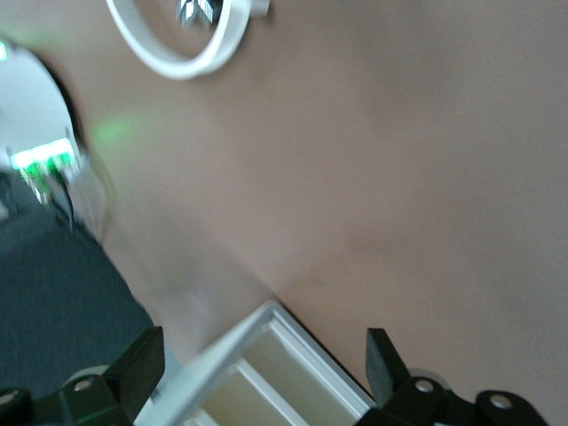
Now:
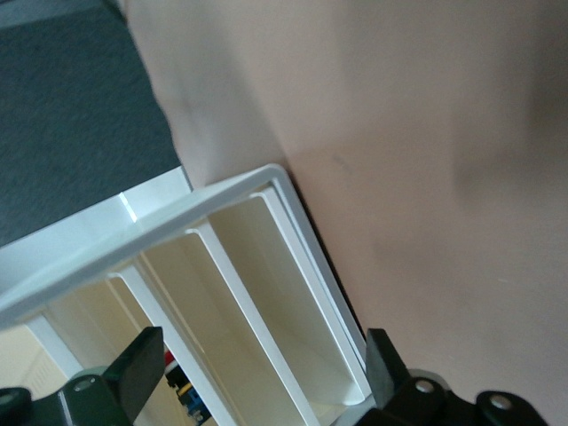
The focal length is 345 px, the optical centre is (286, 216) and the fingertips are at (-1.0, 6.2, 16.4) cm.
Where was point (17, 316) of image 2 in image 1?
out of view
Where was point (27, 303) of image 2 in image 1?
out of view
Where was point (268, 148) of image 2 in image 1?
[258, 292]
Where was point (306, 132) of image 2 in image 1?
[286, 271]
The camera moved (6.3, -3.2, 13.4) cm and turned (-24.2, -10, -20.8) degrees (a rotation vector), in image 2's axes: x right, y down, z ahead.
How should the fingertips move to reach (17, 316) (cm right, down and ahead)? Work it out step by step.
Same point in image 1: out of view, so can't triangulate
Depth ≈ 24.6 cm
Right of the camera ≈ -19.4 cm
Down from the camera ≈ 7.2 cm
From the fingertips = (right, down, depth) − fingertips = (-19.4, 7.2, 24.6) − (-1.0, 6.2, 16.4) = (-18.4, 1.0, 8.2) cm
Is that point where the fingertips would close? no
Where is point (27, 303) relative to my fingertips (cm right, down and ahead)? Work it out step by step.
Same point in image 1: out of view, so can't triangulate
Depth ≈ 24.4 cm
Right of the camera ≈ -18.6 cm
Down from the camera ≈ 6.2 cm
From the fingertips = (right, down, depth) − fingertips = (-18.6, 6.2, 24.4) − (-1.0, 6.2, 16.4) = (-17.6, 0.0, 8.0) cm
Is that point where the fingertips would close? no
